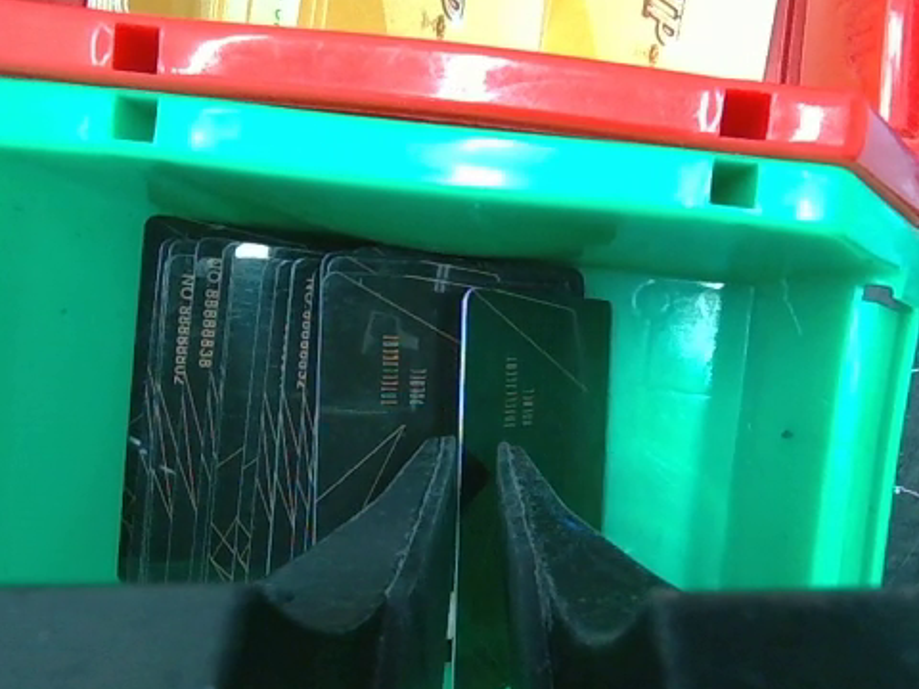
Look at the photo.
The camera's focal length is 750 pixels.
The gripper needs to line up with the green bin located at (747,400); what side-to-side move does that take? 7 centimeters right to line up with the green bin located at (747,400).
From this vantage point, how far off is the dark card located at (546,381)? The depth is 17 centimeters.
